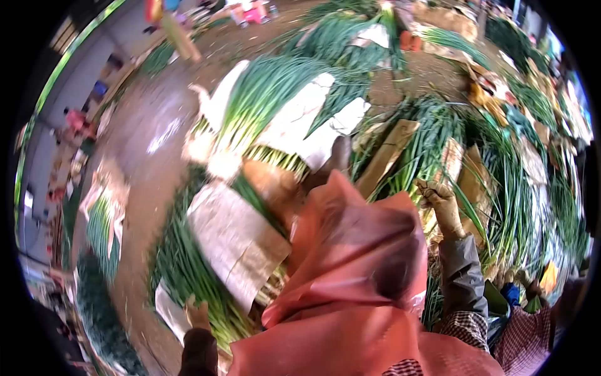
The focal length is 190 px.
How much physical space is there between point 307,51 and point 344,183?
1.331 metres

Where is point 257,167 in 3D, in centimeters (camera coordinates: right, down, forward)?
(-21.8, -9.6, 84.5)

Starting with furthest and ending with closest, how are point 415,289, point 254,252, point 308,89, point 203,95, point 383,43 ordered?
1. point 383,43
2. point 308,89
3. point 203,95
4. point 254,252
5. point 415,289

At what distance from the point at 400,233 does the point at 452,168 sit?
22.85 inches

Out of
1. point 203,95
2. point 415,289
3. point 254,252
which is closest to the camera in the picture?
point 415,289

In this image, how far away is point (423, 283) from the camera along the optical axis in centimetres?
40.0

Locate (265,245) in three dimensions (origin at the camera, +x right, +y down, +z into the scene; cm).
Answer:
(-14.4, 20.1, 66.3)

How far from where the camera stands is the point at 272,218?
0.848m

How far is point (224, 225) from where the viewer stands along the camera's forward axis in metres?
0.716

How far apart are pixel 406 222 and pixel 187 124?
1608 mm

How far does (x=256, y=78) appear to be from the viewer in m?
0.892

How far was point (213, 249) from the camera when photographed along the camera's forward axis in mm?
679

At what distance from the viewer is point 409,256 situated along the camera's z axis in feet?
1.304

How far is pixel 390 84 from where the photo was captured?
3.516ft

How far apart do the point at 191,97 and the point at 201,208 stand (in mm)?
1230

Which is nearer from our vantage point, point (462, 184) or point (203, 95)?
point (462, 184)

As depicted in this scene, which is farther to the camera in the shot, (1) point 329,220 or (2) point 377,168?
(2) point 377,168

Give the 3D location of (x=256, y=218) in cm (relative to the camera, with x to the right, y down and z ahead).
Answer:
(-19.2, 11.4, 73.2)

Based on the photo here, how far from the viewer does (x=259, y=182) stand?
849 mm

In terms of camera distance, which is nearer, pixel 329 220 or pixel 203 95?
pixel 329 220

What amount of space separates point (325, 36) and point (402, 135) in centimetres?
108.6

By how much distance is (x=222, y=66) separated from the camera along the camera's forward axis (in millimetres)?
1582

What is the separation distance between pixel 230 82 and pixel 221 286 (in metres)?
1.019
